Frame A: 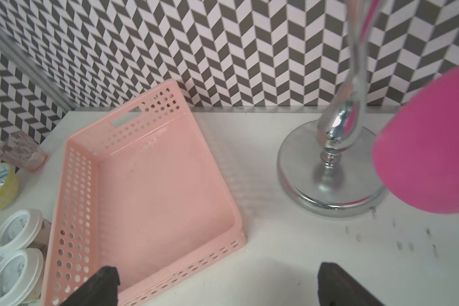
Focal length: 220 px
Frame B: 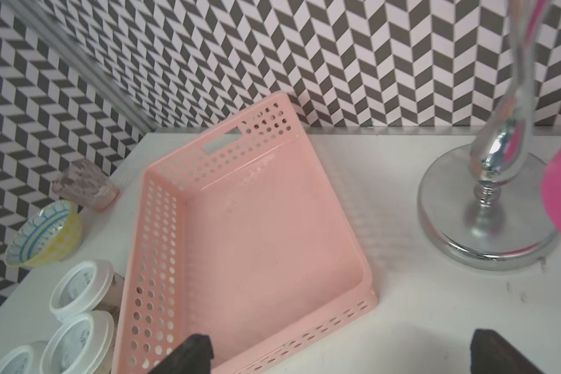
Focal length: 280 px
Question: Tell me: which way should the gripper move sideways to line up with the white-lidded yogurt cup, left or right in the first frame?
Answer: left

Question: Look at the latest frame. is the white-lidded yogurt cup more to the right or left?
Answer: left

